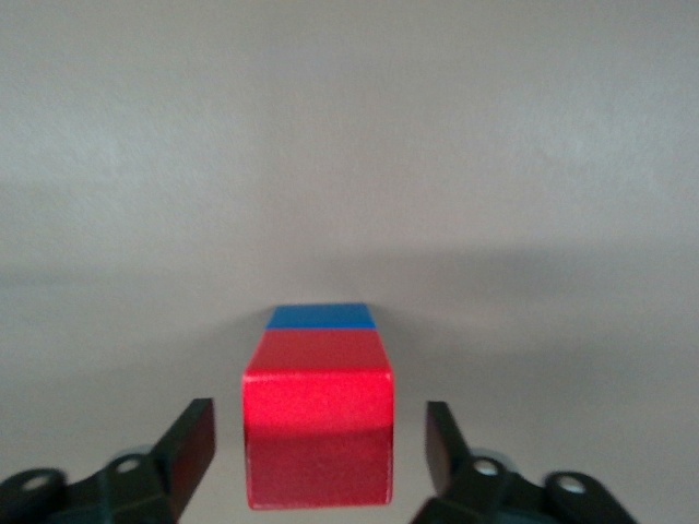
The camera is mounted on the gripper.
Along the tool axis, the blue block at x=321, y=317 sits beyond the tool tip by 4.2 cm.
Lining the jaws up with the blue block at x=321, y=317 requires a translation of 0.3 cm to the left and 3.0 cm up.
The gap from the gripper tips to the red block at x=319, y=430 is around 3.1 cm.
